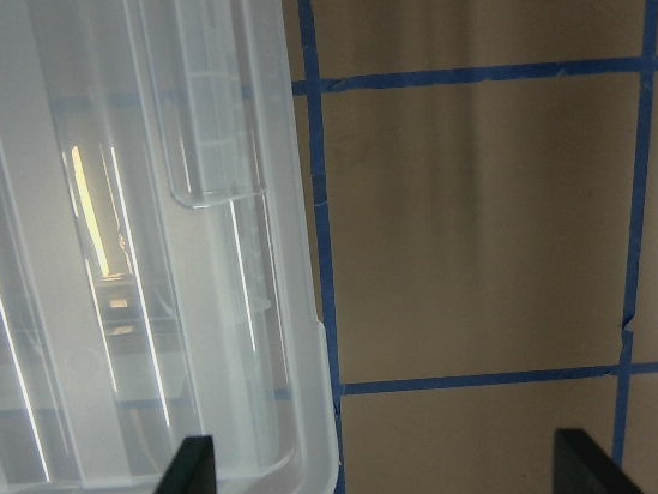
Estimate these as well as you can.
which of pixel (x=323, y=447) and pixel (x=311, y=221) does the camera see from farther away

Pixel (x=311, y=221)

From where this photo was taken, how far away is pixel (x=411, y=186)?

40.9 cm

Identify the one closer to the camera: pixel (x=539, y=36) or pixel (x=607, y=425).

Pixel (x=539, y=36)

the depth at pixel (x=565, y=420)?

46.1 cm

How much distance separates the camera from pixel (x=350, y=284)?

42.9 cm

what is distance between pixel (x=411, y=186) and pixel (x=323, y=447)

21.2 cm

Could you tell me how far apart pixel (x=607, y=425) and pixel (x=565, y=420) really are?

3.6 cm

